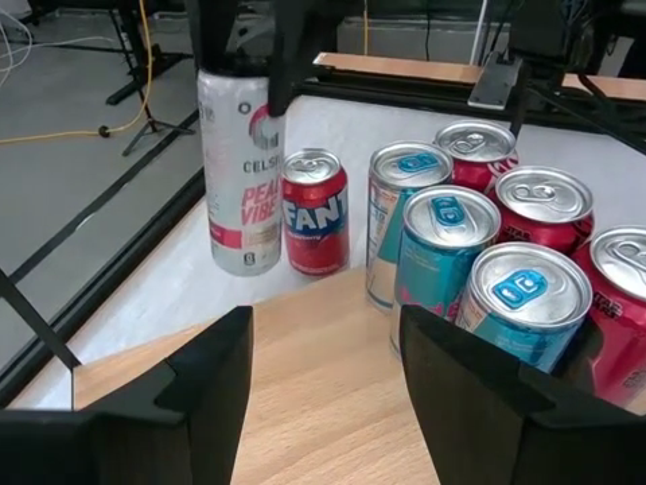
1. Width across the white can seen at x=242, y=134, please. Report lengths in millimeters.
51 mm
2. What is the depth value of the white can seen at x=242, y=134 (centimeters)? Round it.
27 cm
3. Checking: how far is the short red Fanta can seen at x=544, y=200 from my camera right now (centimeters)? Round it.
26 cm
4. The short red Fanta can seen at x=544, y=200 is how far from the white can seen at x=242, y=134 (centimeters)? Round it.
19 cm
